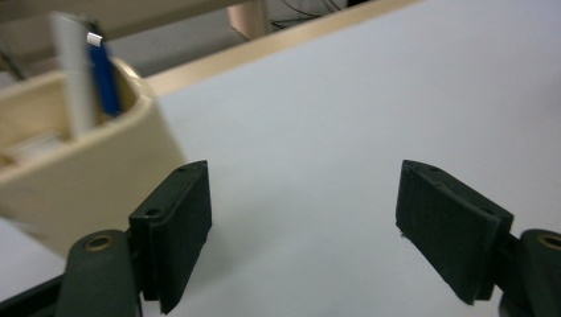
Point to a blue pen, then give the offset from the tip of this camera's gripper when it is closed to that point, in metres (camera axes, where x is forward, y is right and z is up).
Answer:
(105, 79), offset (0.049, -0.110, 0.053)

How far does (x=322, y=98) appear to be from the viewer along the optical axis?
314 mm

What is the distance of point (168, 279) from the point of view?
0.070 m

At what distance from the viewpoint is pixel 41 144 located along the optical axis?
17.4 centimetres

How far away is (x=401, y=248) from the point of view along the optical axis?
0.627 ft

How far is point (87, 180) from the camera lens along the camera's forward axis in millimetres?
128

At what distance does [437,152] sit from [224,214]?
188mm

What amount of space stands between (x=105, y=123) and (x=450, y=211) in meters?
0.181

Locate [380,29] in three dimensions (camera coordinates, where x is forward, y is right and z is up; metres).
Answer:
(0.410, 0.143, 0.186)

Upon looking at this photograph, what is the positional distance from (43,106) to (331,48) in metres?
0.324

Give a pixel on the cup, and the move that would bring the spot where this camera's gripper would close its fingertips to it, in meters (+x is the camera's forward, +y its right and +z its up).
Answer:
(80,164), offset (0.009, -0.096, 0.005)

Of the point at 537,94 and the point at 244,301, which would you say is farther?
the point at 537,94

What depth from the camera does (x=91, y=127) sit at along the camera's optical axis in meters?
0.165

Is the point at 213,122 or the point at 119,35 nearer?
the point at 213,122

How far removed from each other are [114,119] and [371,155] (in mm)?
197

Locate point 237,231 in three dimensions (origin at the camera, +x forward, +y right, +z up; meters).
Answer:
(0.211, -0.032, -0.054)

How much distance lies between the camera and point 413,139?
0.261 m

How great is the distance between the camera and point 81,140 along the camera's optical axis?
0.122 metres

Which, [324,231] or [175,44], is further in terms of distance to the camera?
[175,44]
